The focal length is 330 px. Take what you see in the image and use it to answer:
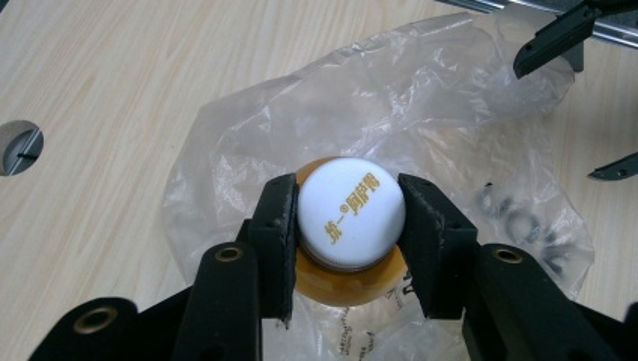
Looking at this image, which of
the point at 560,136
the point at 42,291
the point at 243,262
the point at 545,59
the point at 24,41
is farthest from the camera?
the point at 24,41

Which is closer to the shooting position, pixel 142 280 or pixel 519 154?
pixel 142 280

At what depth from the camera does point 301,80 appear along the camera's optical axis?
0.23 m

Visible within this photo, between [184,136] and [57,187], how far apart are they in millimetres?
108

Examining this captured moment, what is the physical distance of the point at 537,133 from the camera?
0.877ft

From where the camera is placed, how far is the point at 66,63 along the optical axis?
11.64 inches

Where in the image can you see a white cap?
[349,211]

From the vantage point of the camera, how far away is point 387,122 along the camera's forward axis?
0.26 m

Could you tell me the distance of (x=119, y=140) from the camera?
273mm

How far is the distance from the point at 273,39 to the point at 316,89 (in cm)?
10.3

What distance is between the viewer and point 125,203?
25.8cm

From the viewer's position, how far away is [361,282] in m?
0.10

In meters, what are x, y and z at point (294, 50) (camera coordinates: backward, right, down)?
(-0.298, -0.023, -0.119)

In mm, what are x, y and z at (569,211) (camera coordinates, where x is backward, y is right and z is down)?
(-239, 185, 22)

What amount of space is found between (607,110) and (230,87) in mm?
325

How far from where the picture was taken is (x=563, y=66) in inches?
10.96

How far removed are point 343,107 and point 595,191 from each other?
0.697 ft

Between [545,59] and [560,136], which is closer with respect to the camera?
[545,59]
